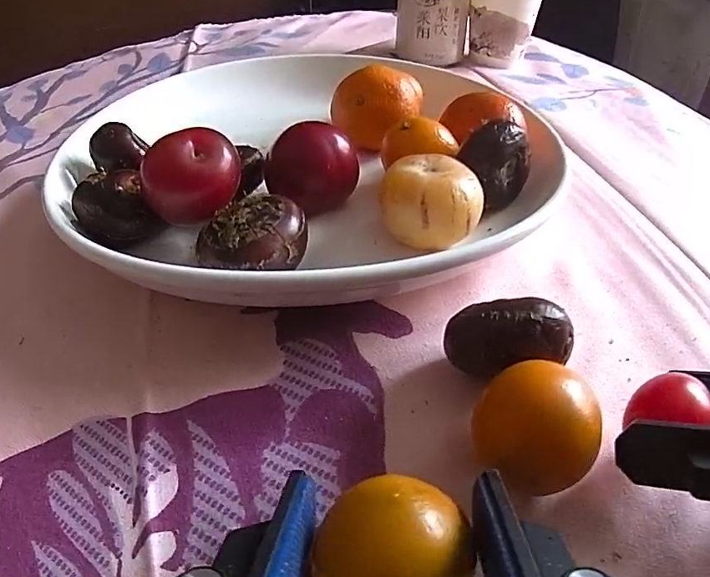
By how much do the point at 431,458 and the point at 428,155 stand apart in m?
0.121

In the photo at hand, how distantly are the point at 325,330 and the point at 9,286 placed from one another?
155 mm

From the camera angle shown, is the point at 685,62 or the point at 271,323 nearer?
the point at 271,323

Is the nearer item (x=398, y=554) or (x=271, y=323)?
(x=398, y=554)

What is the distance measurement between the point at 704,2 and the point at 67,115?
1555 mm

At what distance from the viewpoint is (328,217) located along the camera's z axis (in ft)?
0.738

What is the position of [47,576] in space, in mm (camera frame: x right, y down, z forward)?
(-90, 77, 110)

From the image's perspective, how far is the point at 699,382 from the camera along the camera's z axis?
4.81 inches

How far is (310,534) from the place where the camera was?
106 millimetres

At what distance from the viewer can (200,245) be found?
0.587 feet

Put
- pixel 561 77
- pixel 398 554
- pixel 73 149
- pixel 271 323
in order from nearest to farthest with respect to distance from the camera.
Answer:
pixel 398 554 < pixel 271 323 < pixel 73 149 < pixel 561 77

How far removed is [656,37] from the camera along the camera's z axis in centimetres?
126.6

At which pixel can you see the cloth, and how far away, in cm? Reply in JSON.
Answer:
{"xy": [63, 354], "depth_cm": 17.3}

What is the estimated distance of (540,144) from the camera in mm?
250

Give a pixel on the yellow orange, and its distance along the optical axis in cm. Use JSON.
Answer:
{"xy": [393, 553], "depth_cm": 9.1}

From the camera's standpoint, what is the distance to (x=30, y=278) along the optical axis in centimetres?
20.7

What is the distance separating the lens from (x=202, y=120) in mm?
304

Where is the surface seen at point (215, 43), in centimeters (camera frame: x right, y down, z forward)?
(-14.9, -26.5, 49.1)

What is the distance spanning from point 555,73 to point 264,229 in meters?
0.386
